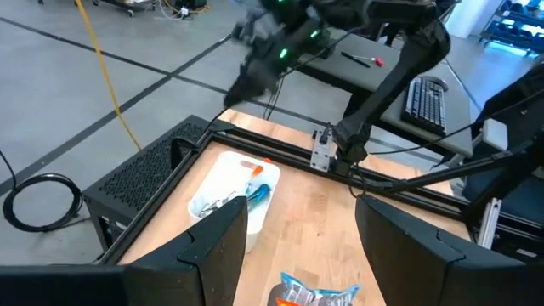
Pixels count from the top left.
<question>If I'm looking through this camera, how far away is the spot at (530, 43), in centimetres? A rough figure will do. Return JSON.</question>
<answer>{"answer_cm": 445}</answer>
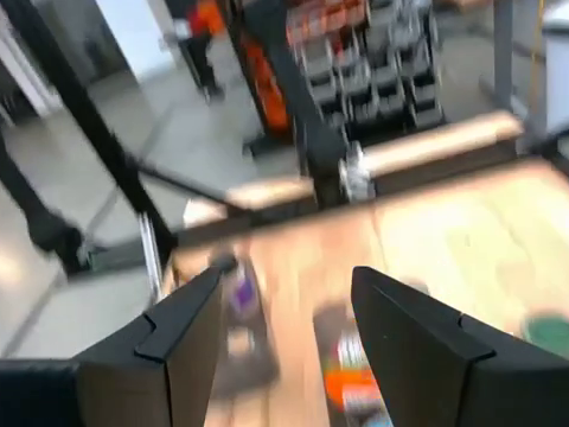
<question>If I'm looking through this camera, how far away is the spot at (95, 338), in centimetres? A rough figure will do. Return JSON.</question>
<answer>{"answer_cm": 196}</answer>
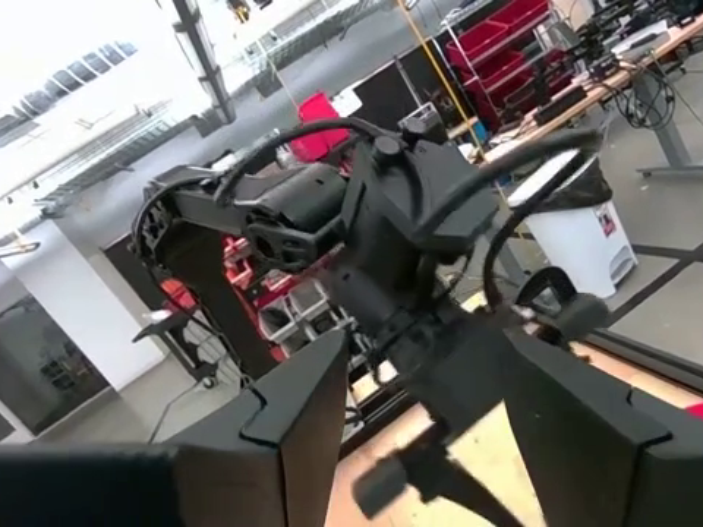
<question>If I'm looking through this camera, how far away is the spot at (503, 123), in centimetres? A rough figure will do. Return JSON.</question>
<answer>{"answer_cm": 274}</answer>
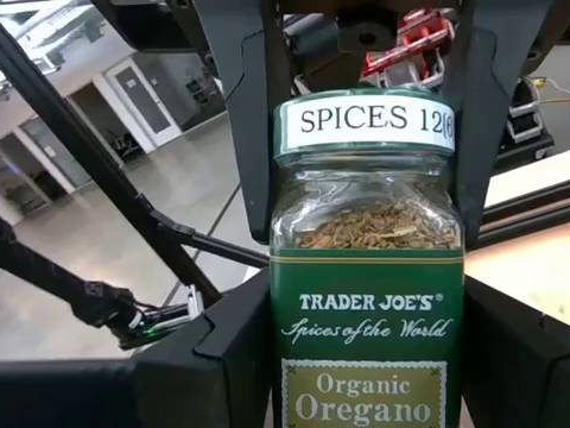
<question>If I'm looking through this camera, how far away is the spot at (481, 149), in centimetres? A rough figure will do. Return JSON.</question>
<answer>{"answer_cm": 9}</answer>
